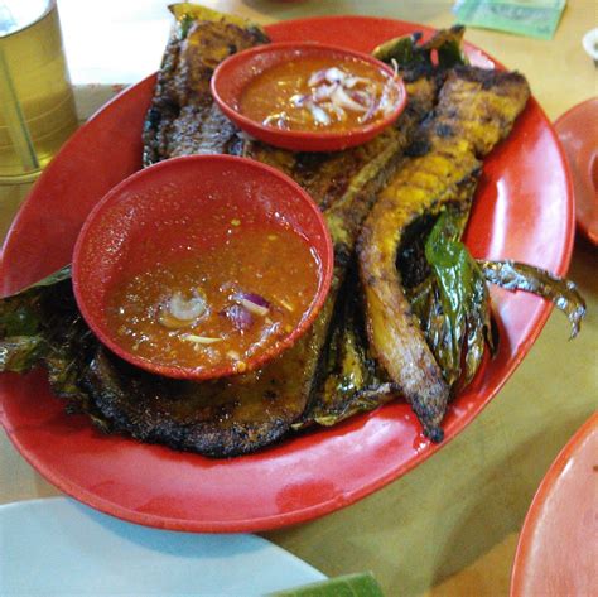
Prompt: gripper aperture needed for the chopped onion at (182, 311)? Tell me briefly.
Response: Close to 1.4 centimetres.

Prompt: What's the end-to-end length of the red sauce in bowl at (217, 299)? Tell me briefly.
Response: That's around 8.8 centimetres.

Prompt: What gripper opening do I need for the small red bowl at (167, 229)? Tell me briefly.
Response: I'd put it at 10.7 centimetres.

Prompt: Need to know how long the chopped onion at (182, 311) is before moving on. Tell me briefly.
Response: It's about 2.0 centimetres long.

